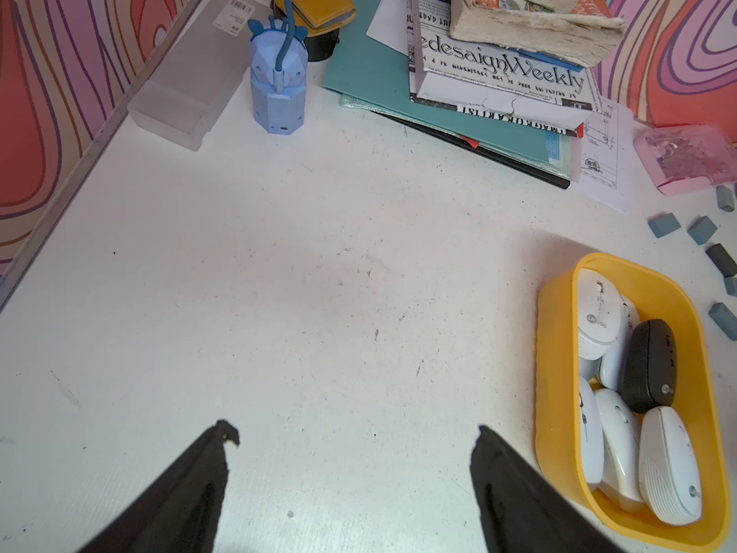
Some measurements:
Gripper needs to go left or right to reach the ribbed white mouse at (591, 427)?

right

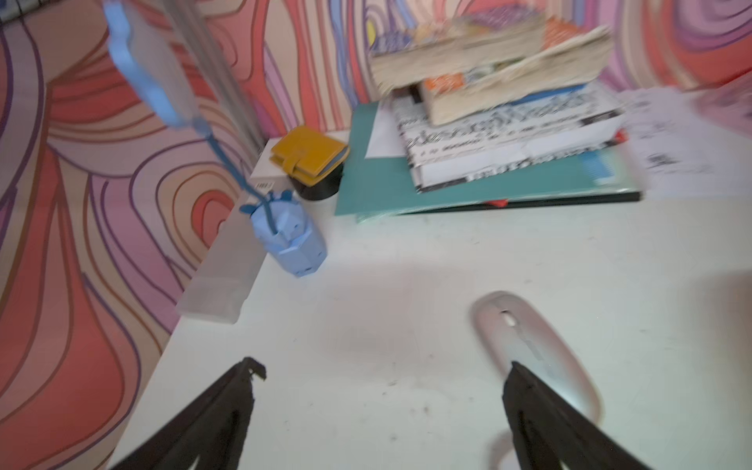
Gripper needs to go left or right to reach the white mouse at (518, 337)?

right

